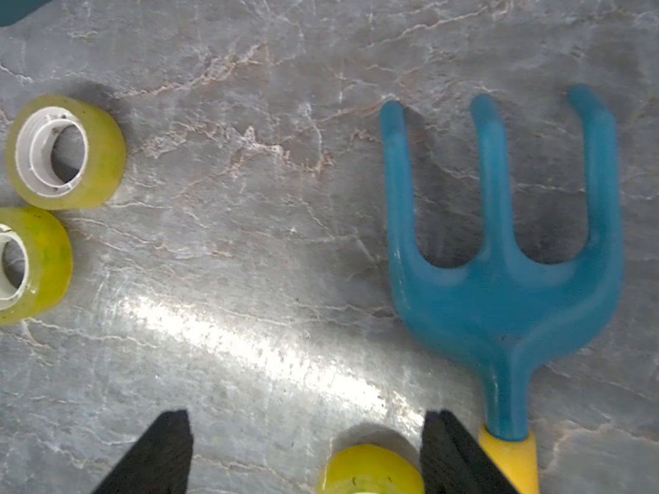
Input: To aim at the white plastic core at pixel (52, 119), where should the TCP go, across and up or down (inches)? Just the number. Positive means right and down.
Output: -4.3, -1.7
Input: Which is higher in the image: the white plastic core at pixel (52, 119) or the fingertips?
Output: the white plastic core at pixel (52, 119)
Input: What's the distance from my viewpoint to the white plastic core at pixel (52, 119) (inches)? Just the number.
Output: 6.8
